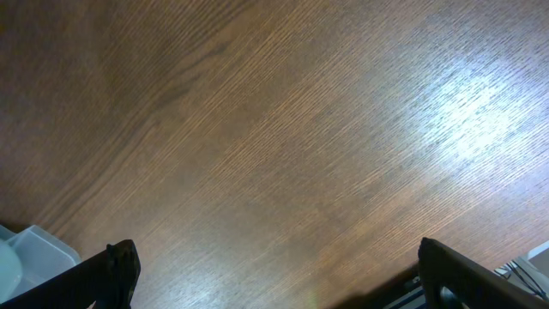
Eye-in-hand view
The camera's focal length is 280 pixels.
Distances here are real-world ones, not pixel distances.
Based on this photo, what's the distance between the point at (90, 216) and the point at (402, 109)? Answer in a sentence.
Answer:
It's about 34.7 centimetres.
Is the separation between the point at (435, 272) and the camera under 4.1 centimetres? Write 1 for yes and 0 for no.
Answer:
0
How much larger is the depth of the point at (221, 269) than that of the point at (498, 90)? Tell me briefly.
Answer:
By about 9.1 centimetres.
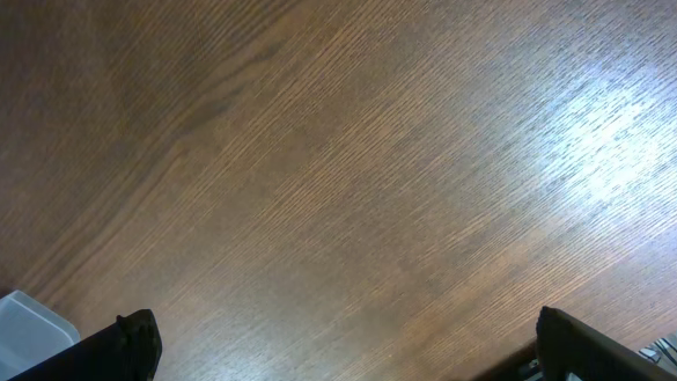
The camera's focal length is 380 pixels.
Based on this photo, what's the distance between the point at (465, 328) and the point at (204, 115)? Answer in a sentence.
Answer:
It's about 26.6 centimetres.
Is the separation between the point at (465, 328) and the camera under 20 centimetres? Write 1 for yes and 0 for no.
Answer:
0
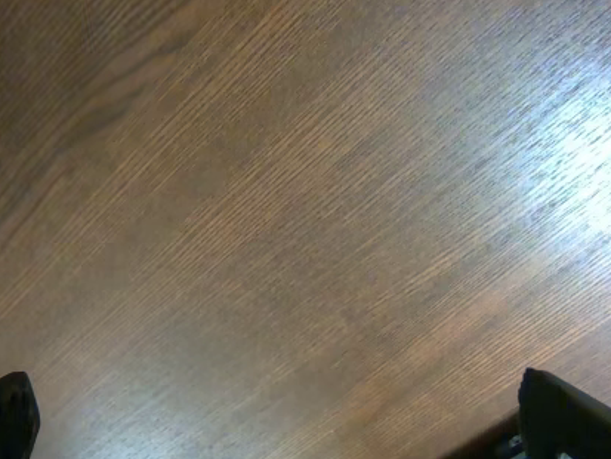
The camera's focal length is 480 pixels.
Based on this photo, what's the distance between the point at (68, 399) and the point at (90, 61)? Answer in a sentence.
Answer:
It's about 22.6 centimetres.
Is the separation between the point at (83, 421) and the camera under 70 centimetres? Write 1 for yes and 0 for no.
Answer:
1
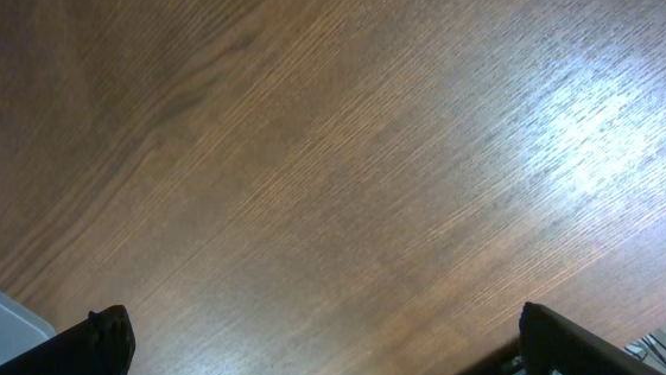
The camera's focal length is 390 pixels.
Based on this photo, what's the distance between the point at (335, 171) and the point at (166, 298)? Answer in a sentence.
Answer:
It's about 17.9 centimetres.
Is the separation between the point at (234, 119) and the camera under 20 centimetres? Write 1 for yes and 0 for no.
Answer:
0
